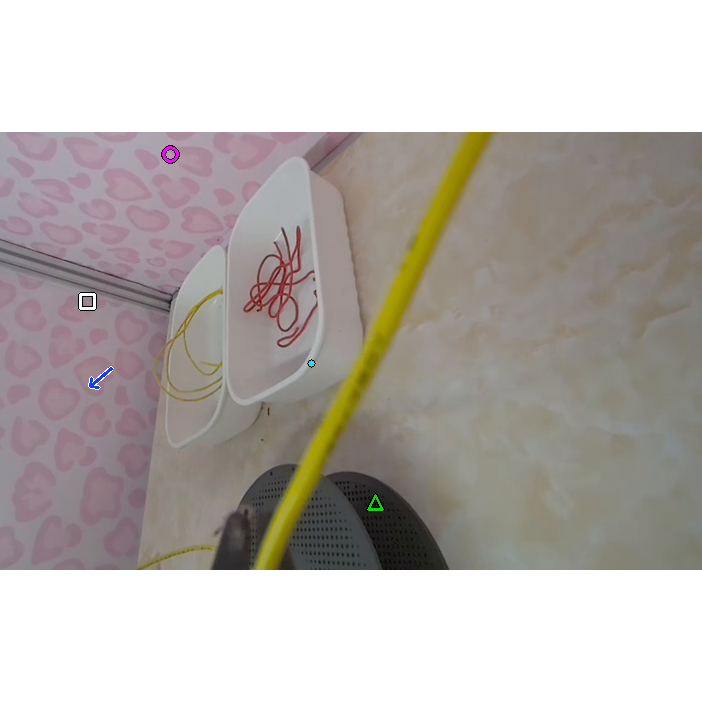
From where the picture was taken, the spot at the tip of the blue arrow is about 76.0 centimetres away.
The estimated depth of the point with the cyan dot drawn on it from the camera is 36.8 centimetres.
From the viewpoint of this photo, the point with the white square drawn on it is 78.3 centimetres away.
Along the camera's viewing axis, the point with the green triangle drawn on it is 37.5 centimetres out.
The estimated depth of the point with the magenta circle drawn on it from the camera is 52.4 centimetres.
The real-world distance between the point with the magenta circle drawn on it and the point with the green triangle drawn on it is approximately 47.0 centimetres.
